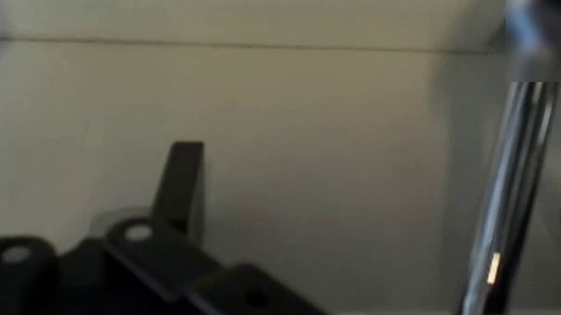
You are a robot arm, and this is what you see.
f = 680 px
Is the faucet handle at <511, 202> more distant from the camera than 4 inches?
yes
How far would I have to move to get from the surface at <194, 129> to the faucet handle at <511, 202> in a straight line?
3.3 inches
Could you tell me how far apart the surface at <134, 157> and the surface at <41, 32> really are?
2.3 inches
Find the depth of the surface at <208, 20>.
8.0 inches
